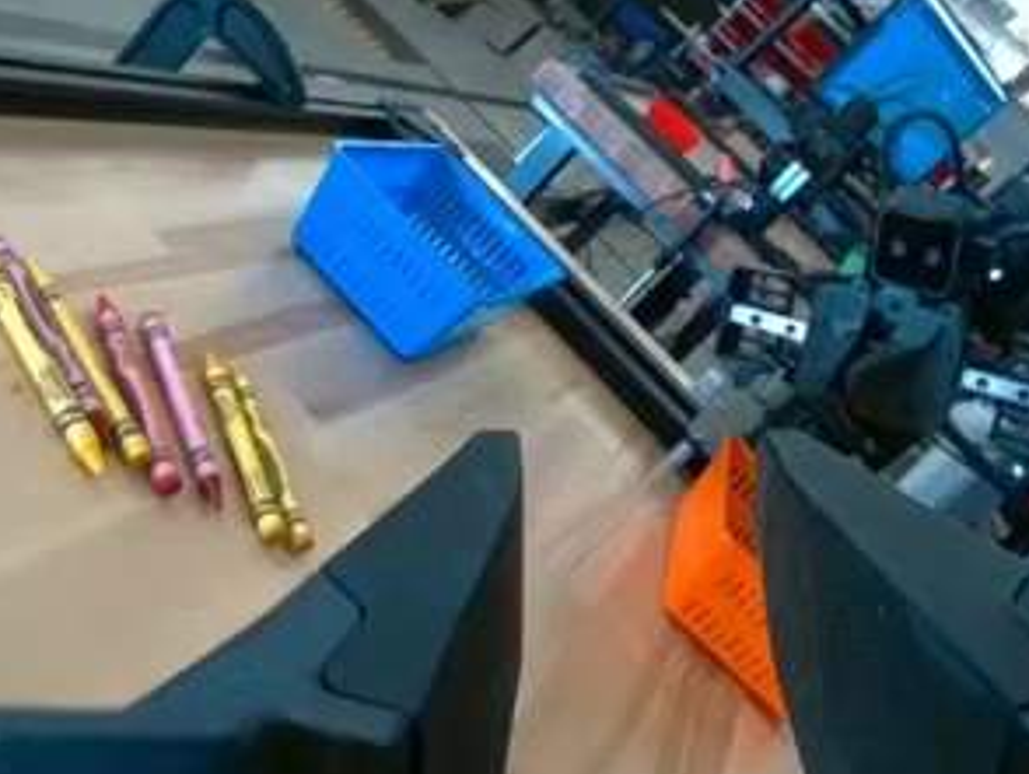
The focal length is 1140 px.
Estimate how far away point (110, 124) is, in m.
0.528
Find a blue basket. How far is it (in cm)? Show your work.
Pixel: (407, 232)
Endpoints: (333, 159), (491, 318)
Apparent span = √((491 − 333)² + (318 − 159)²) = 224 px
Actual span ≈ 10.9 cm
Distance = focal length × actual span ÷ apparent span = 1140 × 10.9 ÷ 224 = 55.5 cm
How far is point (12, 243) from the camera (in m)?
0.407
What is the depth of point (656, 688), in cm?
50.8
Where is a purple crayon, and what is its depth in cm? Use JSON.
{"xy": [204, 464], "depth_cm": 38.2}
